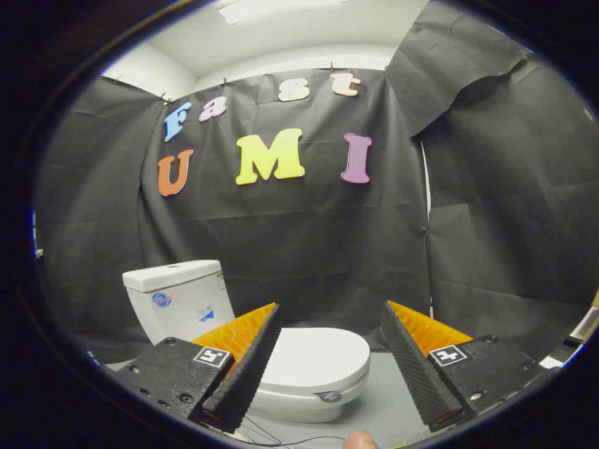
Of the spot at (179, 316) and the spot at (405, 244), nearest the camera position is the spot at (179, 316).
From where the picture was taken, the spot at (206, 180) is about 1.136 m away.
The z-distance from the camera to the spot at (223, 114) is 1.112 m.
Going straight from the spot at (478, 168) to the spot at (223, 114) covers 1.478 m.
